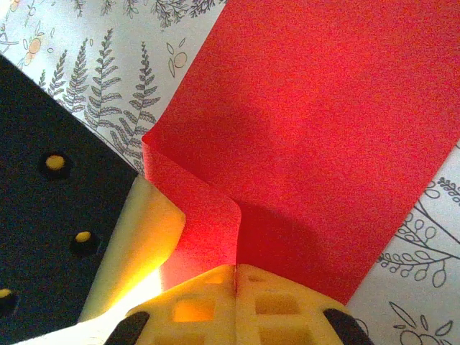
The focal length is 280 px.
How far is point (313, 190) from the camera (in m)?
0.090
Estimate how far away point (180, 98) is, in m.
0.121
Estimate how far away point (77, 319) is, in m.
0.061
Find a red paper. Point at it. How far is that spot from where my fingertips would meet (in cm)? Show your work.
Where the fingertips would meet: at (235, 279), depth ~ 9.3 cm
Red paper: at (313, 111), depth ~ 9.4 cm
Ahead = object depth - fingertip depth = 9.4 - 9.3 = 0.1 cm
Right of the fingertips ~ 2.6 cm
Down from the fingertips ~ -5.6 cm
Straight-line distance = sqrt(ahead**2 + right**2 + down**2) = sqrt(0.1**2 + 2.6**2 + (-5.6)**2) = 6.2 cm
